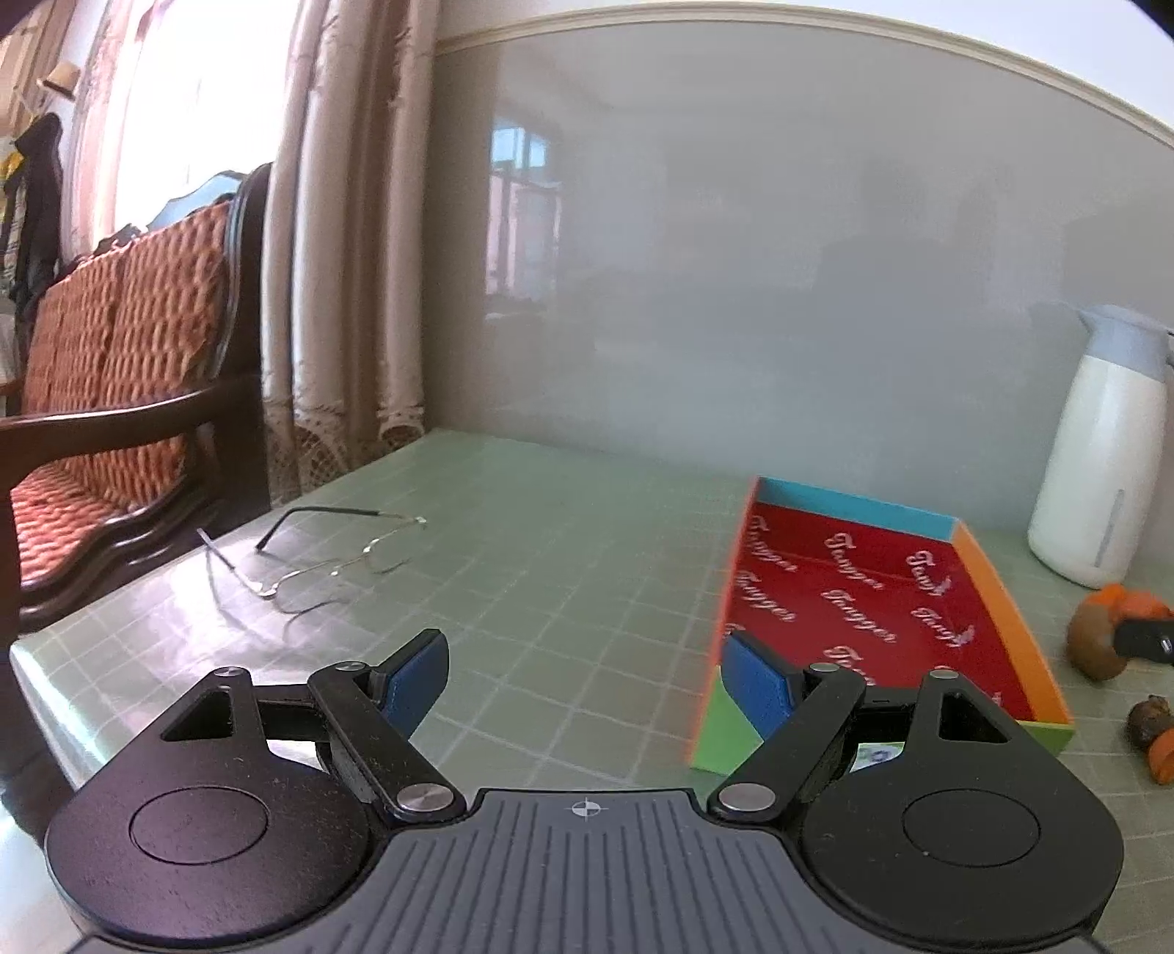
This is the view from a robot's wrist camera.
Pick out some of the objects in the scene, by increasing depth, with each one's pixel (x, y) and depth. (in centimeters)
1. eyeglasses: [300, 591], 31.1 cm
2. red cardboard box: [891, 594], 35.7 cm
3. beige curtain: [343, 388], 62.1 cm

